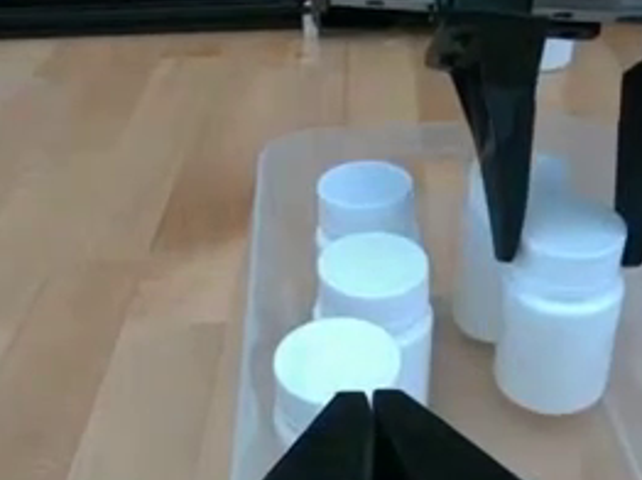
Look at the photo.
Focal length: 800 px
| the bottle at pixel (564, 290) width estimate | 4 centimetres. |
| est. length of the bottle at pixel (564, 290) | 8 centimetres. |
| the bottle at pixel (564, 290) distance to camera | 25 centimetres. |
